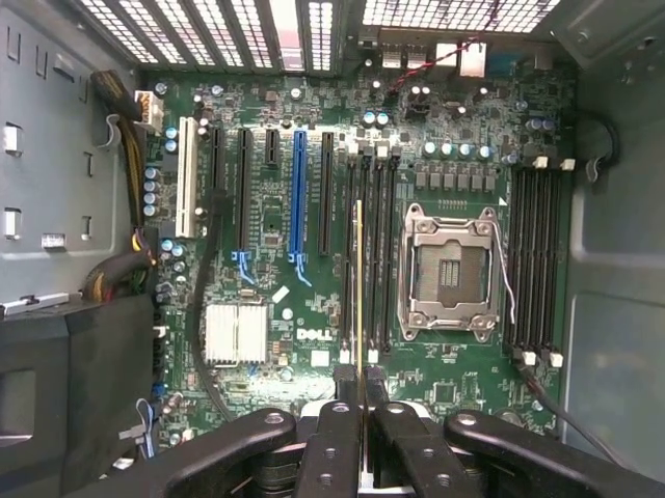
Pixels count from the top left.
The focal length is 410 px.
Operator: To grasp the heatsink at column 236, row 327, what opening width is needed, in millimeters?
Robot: 46 mm.
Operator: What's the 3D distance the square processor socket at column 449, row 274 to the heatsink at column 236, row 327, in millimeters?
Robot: 164 mm.
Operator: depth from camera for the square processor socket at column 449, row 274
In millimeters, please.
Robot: 307 mm.
